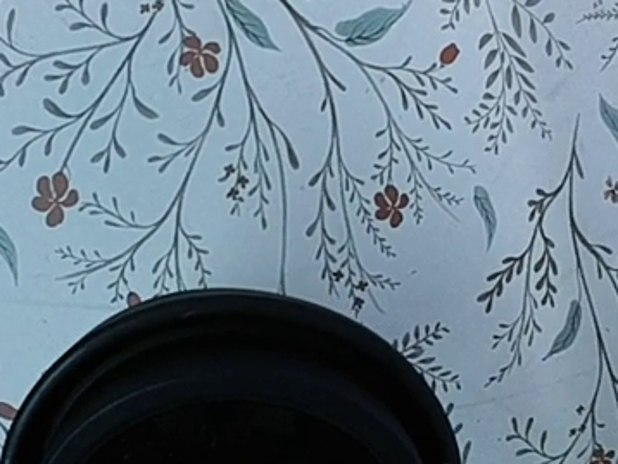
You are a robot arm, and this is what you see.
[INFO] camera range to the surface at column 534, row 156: 224 mm
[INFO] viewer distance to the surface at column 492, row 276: 225 mm
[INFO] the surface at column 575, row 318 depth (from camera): 233 mm
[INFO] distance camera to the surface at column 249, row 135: 206 mm
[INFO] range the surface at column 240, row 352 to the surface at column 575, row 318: 189 mm
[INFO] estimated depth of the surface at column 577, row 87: 225 mm
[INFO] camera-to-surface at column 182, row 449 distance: 87 mm
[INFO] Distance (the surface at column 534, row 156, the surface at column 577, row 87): 37 mm
